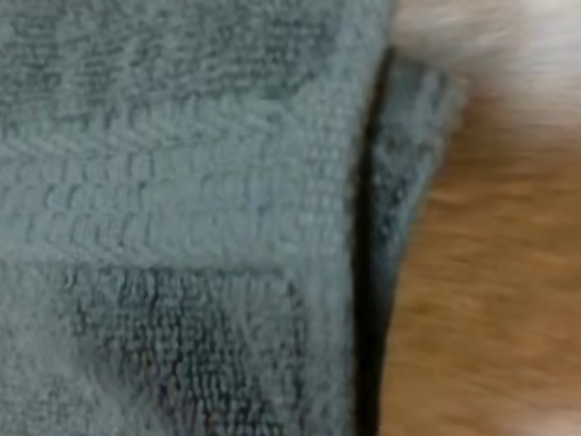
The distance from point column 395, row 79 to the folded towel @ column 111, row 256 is 70 mm.
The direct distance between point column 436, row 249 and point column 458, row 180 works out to 18 mm.
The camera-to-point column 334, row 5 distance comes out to 145 mm.
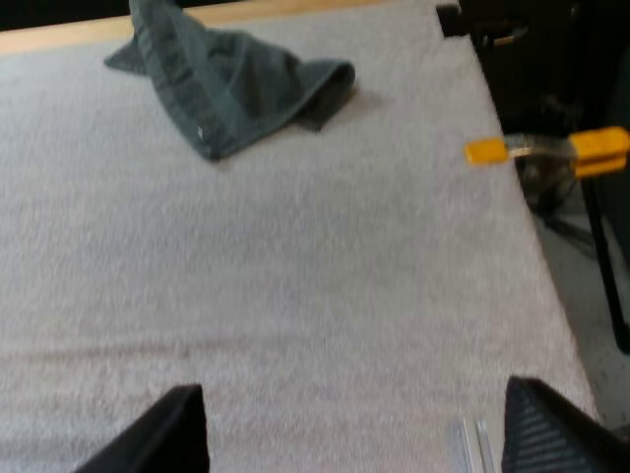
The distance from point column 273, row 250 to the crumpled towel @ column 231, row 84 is 213 mm.
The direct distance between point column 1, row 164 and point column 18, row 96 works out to 129 mm.
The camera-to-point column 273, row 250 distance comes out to 526 mm.
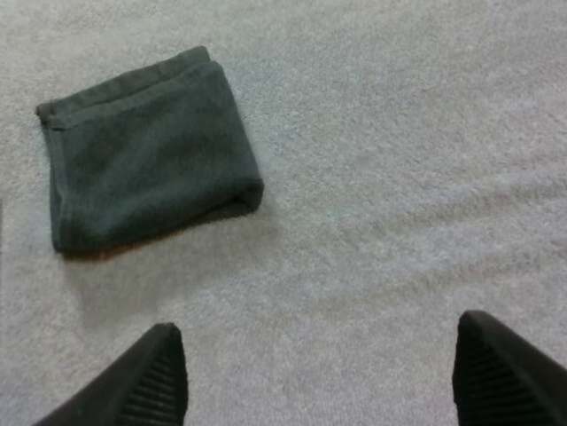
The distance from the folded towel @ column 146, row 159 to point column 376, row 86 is 191 mm.
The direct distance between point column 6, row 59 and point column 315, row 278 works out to 349 mm.
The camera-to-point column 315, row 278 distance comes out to 359 mm.
